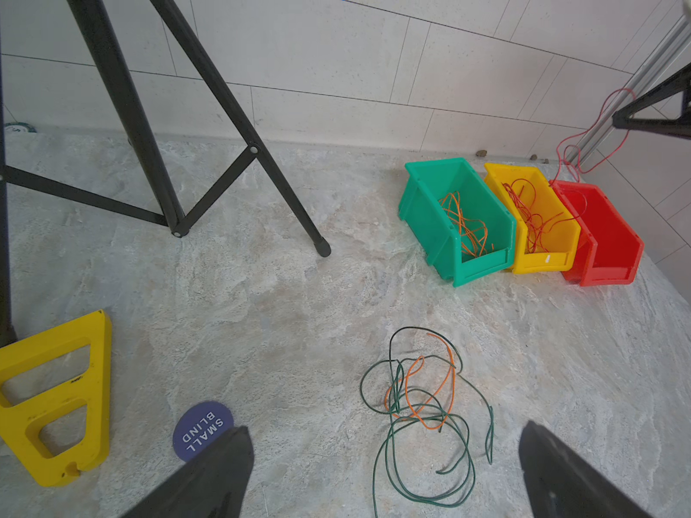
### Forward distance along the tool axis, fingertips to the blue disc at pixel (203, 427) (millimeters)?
Roughly 111 millimeters ahead of the tips.

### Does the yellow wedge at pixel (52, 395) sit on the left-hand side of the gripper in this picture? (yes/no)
Yes.

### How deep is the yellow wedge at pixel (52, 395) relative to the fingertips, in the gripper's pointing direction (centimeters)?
That'd be 10.6 centimeters.

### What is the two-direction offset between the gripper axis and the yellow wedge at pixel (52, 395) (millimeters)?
The alignment correction needed for the yellow wedge at pixel (52, 395) in the gripper's own frame is 275 millimeters left and 103 millimeters down.

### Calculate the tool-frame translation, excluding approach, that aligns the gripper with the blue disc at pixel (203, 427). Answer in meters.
Aligning the claw with the blue disc at pixel (203, 427) in the tool frame takes 0.166 meters left and 0.147 meters down.

